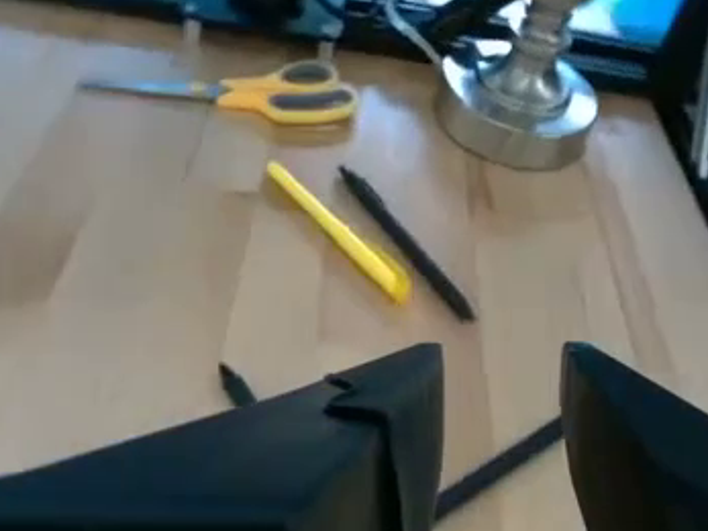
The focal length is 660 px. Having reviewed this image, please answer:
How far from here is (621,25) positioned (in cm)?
60.5

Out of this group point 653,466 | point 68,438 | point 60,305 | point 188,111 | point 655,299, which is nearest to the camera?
point 653,466

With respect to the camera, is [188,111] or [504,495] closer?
[504,495]

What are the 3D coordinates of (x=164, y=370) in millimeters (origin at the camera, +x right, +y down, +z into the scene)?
(-94, 53, 344)

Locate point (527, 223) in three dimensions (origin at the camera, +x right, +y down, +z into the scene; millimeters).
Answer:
(123, -29, 454)

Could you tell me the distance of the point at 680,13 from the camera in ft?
1.767

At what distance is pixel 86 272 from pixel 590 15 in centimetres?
51.3

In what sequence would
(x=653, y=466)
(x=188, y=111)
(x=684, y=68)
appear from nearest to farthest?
(x=653, y=466) → (x=188, y=111) → (x=684, y=68)

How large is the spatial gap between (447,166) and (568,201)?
0.093m

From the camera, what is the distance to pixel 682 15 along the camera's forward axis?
537 millimetres

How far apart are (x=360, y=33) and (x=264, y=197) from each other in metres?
0.205

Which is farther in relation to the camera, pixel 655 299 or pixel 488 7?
pixel 488 7

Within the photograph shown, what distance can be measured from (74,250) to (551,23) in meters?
0.346

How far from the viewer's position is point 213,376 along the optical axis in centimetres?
34.4

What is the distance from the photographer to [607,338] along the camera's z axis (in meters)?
0.394

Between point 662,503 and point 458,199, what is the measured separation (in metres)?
0.402

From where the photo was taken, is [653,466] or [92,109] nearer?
[653,466]

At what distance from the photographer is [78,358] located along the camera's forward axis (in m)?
0.343

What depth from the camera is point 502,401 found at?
0.355m

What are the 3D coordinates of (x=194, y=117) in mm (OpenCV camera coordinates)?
(-112, -106, 483)

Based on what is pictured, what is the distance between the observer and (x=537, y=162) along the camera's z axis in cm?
48.8

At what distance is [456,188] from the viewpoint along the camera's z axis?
0.467 meters

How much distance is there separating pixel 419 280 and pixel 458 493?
0.136m
